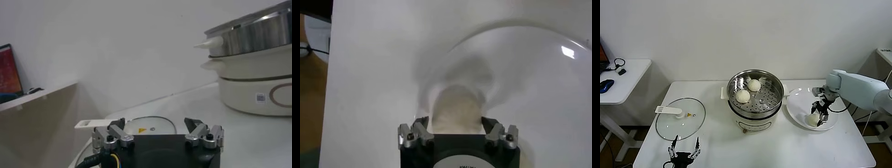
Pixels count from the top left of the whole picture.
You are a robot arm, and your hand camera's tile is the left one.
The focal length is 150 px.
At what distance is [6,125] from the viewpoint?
80.0cm

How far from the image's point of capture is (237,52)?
0.31 meters

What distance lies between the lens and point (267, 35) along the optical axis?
0.876 ft

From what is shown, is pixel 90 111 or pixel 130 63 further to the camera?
pixel 90 111

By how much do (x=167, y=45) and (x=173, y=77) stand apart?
14.7 cm

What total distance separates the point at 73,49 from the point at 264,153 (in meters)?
0.75

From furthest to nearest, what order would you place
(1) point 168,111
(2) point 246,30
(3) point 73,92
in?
1. (3) point 73,92
2. (1) point 168,111
3. (2) point 246,30

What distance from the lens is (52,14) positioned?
26.07 inches

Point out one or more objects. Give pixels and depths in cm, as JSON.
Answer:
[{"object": "steamer", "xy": [255, 33], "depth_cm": 27.8}]

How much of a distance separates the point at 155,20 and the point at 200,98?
1.225 ft

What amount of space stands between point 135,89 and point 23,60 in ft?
1.83

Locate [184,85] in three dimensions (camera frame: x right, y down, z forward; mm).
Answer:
(176, -4, 699)

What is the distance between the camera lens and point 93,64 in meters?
0.70

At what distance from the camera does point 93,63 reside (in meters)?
0.70

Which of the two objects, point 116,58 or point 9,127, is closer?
point 116,58

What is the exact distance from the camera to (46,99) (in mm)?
754

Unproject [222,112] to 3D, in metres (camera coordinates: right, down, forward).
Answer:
(0.209, 0.070, 0.408)

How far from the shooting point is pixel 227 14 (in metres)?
0.62
